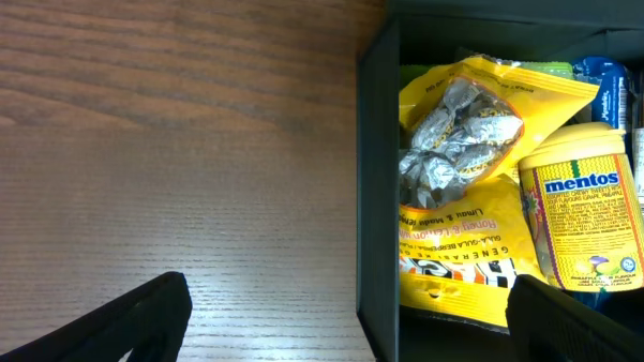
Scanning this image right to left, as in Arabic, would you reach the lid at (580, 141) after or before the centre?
before
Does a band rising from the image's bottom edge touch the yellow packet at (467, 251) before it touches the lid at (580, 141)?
yes
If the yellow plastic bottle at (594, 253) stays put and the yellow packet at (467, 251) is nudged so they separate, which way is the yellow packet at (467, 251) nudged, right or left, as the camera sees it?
left
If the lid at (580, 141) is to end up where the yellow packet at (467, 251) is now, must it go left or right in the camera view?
left
